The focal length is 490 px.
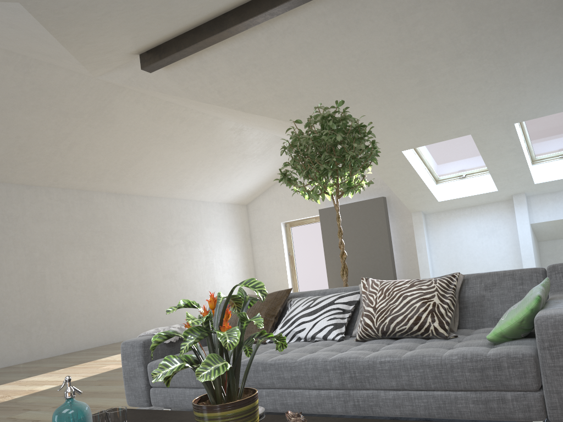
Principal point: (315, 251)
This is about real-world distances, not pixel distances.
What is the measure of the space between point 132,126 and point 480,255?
6407 mm

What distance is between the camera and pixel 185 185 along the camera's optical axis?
33.6ft

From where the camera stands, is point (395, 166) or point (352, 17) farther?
point (395, 166)

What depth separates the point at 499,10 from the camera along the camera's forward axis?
16.4 feet

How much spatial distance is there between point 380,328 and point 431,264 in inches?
285

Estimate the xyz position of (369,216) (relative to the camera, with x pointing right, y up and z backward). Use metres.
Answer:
(1.18, 0.77, -10.68)

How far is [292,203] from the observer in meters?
12.0

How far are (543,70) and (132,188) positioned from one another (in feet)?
23.7

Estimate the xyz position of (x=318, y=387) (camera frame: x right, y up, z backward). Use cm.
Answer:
(2, -63, -227)

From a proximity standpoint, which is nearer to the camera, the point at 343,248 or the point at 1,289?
the point at 343,248

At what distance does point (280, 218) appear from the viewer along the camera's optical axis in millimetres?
12214

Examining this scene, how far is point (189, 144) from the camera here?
8.86m

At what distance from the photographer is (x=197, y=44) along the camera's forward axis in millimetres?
5409

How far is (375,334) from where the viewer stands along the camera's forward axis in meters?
2.52

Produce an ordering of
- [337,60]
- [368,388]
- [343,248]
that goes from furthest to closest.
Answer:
[337,60]
[343,248]
[368,388]

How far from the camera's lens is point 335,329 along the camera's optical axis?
275 centimetres

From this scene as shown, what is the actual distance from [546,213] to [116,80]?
7106 millimetres

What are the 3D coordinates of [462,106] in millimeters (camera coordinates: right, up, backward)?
(1938, 1916, -6439)

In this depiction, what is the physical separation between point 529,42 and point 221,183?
7.12m

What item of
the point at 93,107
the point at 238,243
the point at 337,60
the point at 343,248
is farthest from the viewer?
the point at 238,243

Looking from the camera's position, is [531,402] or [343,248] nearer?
[531,402]

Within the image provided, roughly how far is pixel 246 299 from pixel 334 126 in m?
2.02

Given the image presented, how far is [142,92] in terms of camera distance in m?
6.92
